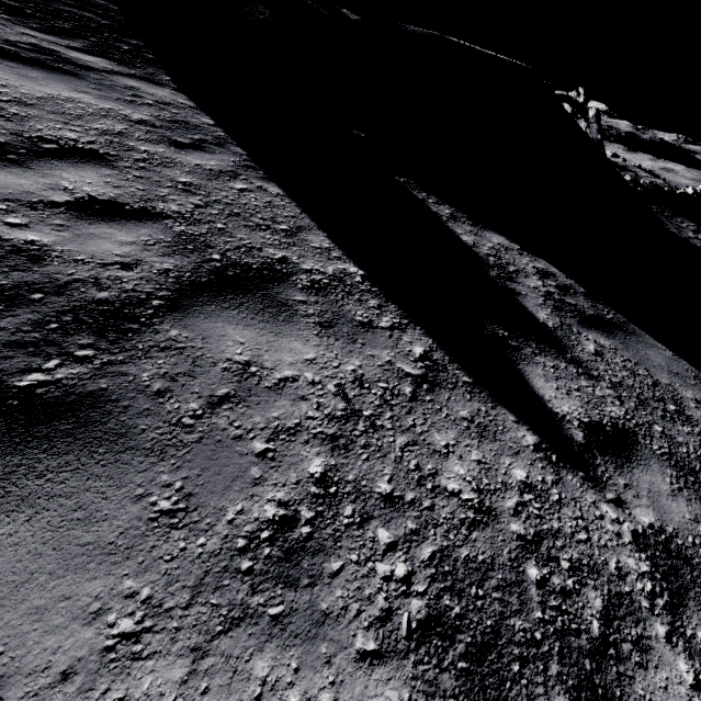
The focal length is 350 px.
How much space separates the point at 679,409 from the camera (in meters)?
3.42

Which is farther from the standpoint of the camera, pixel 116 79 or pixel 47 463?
pixel 116 79

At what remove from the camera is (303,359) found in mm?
2191

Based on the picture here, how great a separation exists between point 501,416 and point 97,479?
2281mm

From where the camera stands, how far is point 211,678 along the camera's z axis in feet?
3.46

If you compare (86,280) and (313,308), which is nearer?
(86,280)

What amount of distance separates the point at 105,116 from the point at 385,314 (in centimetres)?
402

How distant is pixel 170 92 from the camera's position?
5.72m

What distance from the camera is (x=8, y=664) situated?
3.11 feet

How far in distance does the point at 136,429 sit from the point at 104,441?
0.12 meters

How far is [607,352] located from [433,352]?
2.41 m

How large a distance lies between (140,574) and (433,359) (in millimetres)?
2101

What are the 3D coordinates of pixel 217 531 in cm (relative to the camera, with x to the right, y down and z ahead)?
(-51, 70, 135)

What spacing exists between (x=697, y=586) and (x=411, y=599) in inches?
68.3

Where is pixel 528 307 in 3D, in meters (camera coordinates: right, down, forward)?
(2.03, -0.48, 4.00)

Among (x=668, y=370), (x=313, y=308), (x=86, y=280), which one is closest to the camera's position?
(x=86, y=280)

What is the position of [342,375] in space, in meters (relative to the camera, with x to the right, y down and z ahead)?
(-0.05, 0.16, 2.20)

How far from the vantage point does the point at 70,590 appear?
109 centimetres

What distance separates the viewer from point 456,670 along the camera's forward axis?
1.27 metres

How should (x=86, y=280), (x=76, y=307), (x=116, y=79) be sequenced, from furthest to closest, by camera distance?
(x=116, y=79) > (x=86, y=280) > (x=76, y=307)

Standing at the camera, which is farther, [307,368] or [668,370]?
[668,370]

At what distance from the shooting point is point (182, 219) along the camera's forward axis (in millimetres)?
2912

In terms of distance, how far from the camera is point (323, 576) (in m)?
1.35
